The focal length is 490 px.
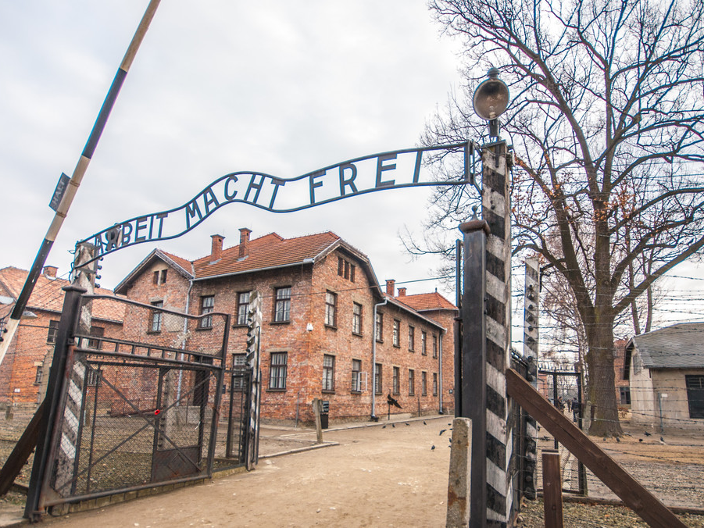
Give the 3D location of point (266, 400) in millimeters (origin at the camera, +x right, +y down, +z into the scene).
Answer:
(-3441, 5595, 20388)

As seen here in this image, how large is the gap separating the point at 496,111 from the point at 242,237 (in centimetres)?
2172

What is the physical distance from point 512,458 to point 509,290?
7.63ft

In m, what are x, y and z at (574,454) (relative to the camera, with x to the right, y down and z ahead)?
(1.59, 1.36, 3.38)

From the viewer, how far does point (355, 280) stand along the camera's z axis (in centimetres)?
2391

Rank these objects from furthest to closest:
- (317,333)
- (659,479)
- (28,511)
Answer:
(317,333) > (659,479) > (28,511)

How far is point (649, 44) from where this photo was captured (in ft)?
45.9

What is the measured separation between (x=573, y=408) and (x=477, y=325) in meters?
23.0

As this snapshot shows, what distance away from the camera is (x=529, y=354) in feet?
19.8

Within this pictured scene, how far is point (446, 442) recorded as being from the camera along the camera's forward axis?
46.8ft

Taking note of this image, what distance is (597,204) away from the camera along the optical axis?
47.2ft

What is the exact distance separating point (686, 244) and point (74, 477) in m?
14.4

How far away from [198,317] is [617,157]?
14.6 metres

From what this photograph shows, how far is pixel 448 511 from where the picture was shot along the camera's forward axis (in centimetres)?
252

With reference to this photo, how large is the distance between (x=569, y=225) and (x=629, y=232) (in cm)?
192

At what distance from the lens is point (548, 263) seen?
16.5 m

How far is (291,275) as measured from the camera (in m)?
21.2

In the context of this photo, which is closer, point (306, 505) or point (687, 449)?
point (306, 505)

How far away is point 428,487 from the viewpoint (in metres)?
7.27

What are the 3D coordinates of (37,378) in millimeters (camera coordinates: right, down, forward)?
(-16651, 6102, 27461)

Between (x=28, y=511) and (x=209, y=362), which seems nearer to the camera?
(x=28, y=511)

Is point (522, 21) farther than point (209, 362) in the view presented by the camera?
Yes

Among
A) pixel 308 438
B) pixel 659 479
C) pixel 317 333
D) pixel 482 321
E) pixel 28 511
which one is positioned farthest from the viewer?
pixel 317 333
